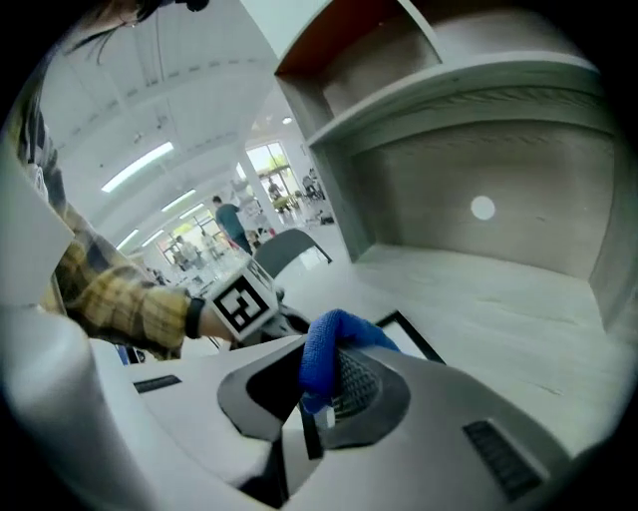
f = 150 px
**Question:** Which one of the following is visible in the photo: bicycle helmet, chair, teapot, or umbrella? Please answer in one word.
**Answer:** Chair

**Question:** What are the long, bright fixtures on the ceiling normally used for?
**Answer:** Lighting the room

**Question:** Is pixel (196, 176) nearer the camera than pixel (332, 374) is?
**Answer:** nope

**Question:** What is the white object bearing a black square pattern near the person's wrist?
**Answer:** It is a fiducial marker, printed with a black and white square pattern.

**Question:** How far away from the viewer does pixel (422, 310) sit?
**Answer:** approx. 231 mm

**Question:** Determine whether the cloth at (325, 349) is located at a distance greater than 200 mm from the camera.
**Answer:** nope

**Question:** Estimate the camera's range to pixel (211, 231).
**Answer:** approx. 3790 mm

